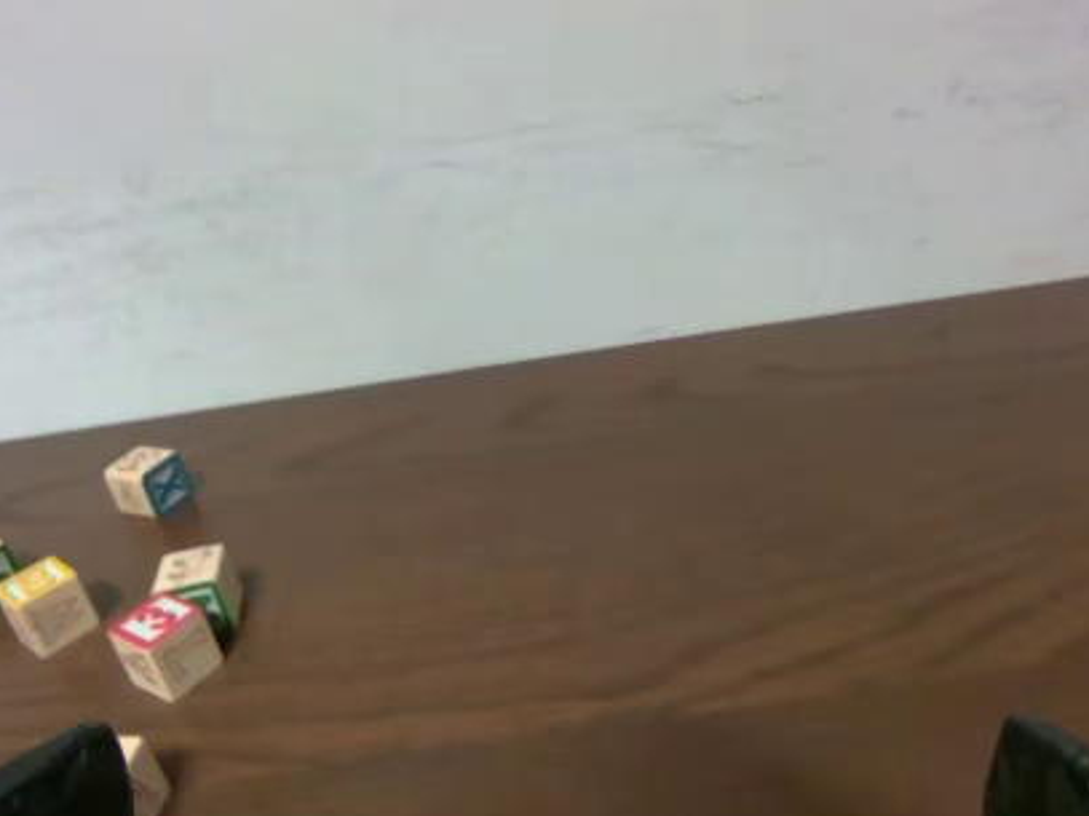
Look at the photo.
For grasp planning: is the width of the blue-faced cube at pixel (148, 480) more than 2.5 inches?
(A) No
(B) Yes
A
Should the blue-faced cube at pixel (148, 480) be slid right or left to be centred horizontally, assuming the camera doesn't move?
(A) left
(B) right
B
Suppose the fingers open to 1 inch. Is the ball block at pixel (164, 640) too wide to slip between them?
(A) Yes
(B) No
A
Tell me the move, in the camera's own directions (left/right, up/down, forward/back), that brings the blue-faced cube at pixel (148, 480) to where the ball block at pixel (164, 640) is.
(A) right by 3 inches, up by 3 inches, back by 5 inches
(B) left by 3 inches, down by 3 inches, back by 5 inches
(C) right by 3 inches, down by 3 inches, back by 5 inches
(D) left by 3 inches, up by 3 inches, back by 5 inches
C
